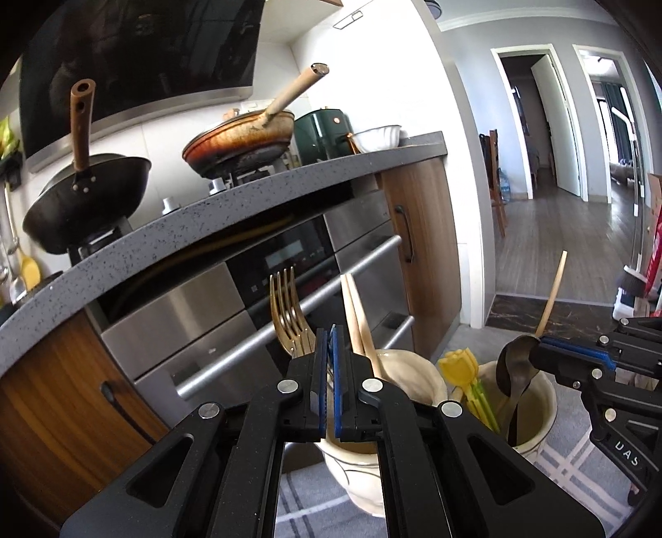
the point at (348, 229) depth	48 centimeters
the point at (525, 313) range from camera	94 centimeters
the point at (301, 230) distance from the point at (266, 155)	29 centimeters
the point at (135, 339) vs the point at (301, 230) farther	the point at (301, 230)
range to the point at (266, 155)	56 centimeters
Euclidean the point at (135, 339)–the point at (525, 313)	135 centimeters
